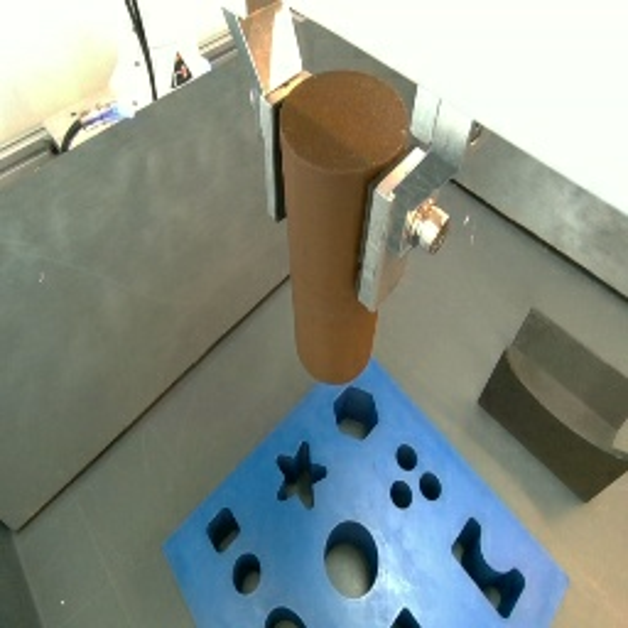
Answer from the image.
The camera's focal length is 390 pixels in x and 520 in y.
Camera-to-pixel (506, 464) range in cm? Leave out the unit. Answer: 38.9
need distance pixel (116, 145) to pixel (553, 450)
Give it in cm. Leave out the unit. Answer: 49.0
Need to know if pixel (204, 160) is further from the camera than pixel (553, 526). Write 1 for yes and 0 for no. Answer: 1
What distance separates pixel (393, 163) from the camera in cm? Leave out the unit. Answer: 11.6
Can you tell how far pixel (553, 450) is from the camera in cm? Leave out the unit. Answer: 37.1
